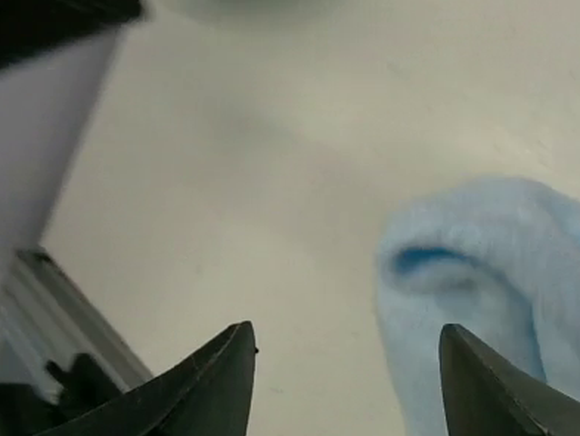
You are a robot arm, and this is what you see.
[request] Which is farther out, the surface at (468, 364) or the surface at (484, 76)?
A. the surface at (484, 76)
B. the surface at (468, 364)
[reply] A
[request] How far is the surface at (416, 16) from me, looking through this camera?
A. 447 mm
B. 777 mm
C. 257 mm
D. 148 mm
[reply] A
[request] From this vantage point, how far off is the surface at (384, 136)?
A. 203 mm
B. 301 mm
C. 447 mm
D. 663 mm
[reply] C
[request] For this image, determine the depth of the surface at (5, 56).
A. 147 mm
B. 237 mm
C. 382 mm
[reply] B
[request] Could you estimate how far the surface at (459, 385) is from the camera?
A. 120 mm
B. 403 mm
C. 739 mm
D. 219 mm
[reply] A
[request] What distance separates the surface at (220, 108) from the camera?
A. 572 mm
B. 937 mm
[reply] A
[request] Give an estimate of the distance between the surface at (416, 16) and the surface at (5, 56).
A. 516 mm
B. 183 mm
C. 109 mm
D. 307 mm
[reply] D
